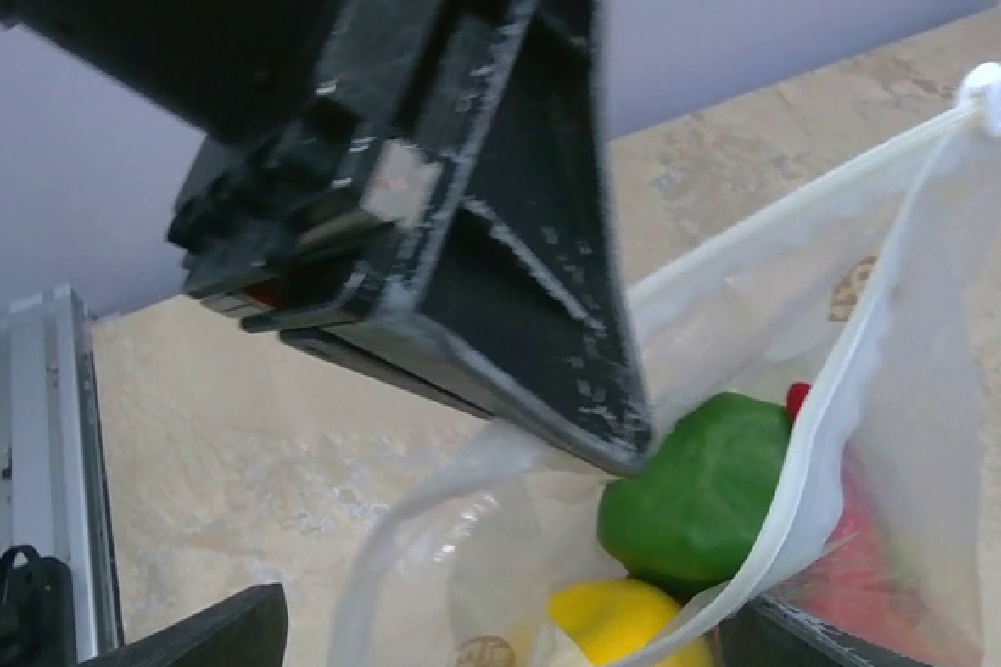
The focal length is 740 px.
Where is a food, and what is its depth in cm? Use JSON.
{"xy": [682, 513], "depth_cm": 23.2}
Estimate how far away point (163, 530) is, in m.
0.39
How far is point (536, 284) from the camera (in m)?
0.13
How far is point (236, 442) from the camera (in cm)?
41.7
